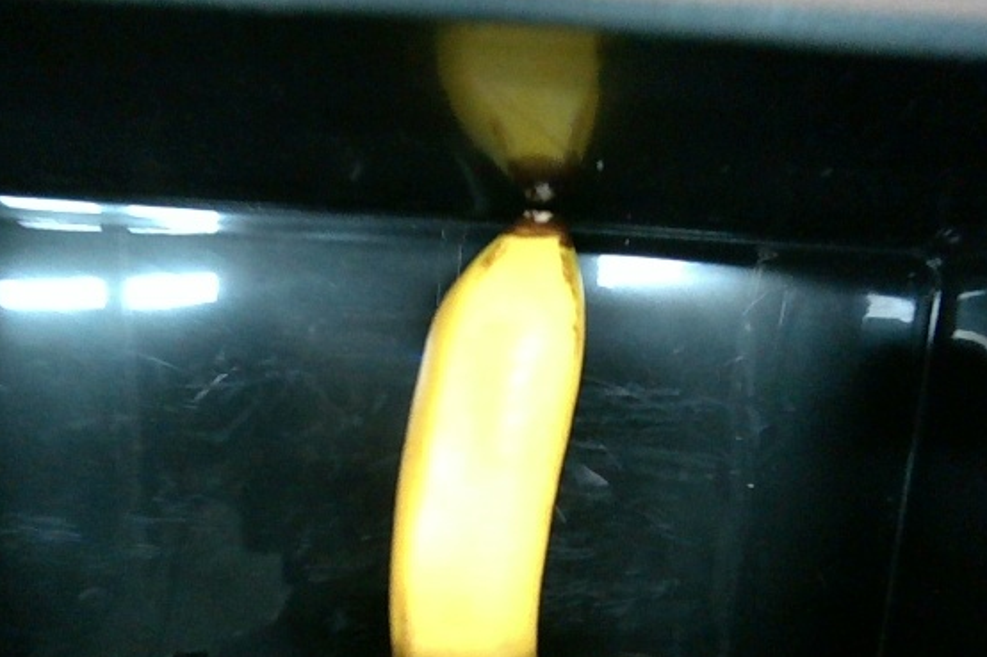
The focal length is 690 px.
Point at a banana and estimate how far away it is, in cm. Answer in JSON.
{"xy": [519, 84], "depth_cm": 9.7}
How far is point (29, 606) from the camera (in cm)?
18.9
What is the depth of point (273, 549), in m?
0.19
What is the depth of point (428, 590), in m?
0.15
